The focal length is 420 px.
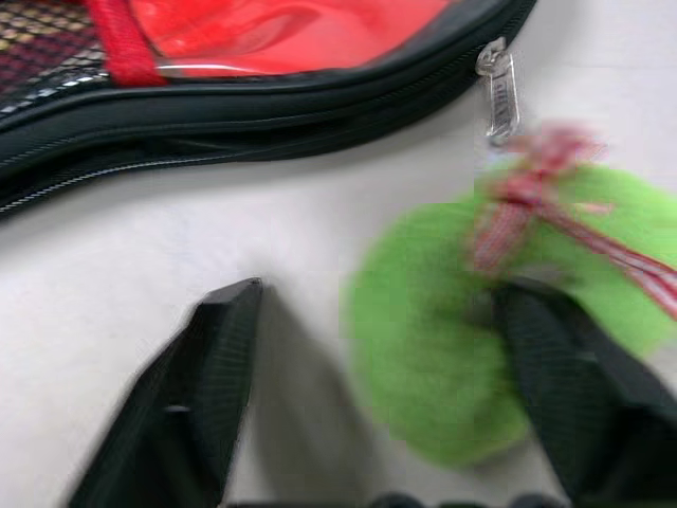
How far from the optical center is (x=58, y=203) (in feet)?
0.366

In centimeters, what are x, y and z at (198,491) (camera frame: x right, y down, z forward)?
(-2.2, 3.9, 6.7)

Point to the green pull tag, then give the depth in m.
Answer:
[465,319], 0.093 m

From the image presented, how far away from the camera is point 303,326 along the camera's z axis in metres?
0.103

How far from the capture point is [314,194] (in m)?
0.116

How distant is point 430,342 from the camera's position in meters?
0.092

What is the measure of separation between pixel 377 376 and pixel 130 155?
3.29 inches

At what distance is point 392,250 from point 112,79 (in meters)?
0.078

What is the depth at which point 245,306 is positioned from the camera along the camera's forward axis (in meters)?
0.084

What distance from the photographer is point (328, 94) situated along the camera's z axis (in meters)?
0.102

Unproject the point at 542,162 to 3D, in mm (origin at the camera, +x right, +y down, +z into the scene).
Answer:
(53, -23, 105)

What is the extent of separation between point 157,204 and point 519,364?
0.318 ft

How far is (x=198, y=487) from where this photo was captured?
6.7 centimetres

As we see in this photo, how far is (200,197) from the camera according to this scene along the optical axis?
0.376 ft

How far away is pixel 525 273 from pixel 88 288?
0.351 ft
